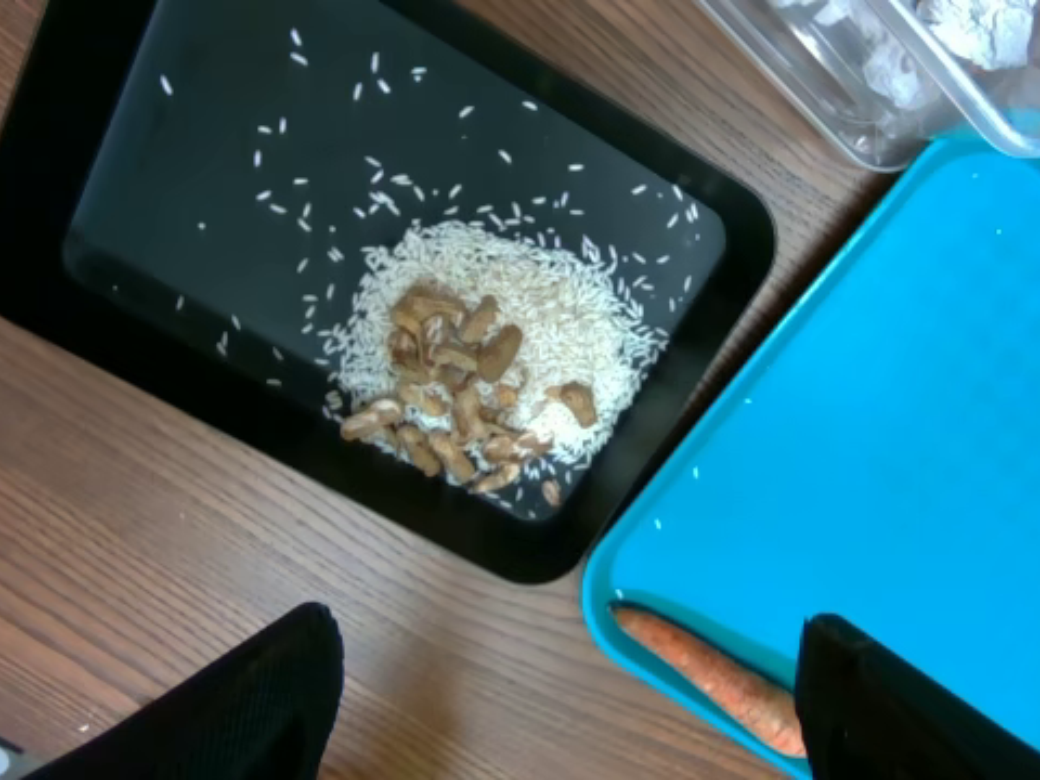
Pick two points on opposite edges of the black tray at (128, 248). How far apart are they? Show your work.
Real size ≈ 29.1 cm
Opposite edges: (29, 56), (686, 399)
Size in the image = √((686 − 29)² + (399 − 56)²) = 741 px
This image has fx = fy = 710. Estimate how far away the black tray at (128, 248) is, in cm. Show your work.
Depth = focal length × real size ÷ size in the image = 710 × 29.1 ÷ 741 = 27.9 cm
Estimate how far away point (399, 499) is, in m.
0.320
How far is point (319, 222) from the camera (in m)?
0.299
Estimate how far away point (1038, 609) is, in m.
0.348
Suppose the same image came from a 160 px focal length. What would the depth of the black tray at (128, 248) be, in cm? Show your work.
Depth = focal length × real size ÷ size in the image = 160 × 29.1 ÷ 741 = 6.3 cm
